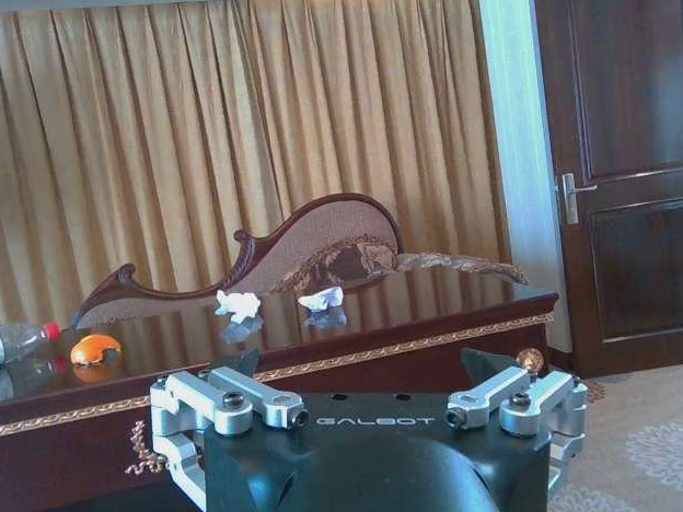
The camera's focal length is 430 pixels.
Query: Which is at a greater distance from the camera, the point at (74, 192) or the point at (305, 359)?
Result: The point at (74, 192) lies farther out.
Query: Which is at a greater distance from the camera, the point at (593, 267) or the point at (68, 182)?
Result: The point at (68, 182) lies farther out.
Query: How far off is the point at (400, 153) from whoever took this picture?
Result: It's 9.2 feet away.
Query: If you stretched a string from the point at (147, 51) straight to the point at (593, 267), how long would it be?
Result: Looks like 8.8 feet.
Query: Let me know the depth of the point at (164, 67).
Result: Maybe 8.2 feet.
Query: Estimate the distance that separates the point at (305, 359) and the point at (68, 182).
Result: Somewhere around 8.0 feet.
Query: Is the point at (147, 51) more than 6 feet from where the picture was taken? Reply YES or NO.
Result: YES.
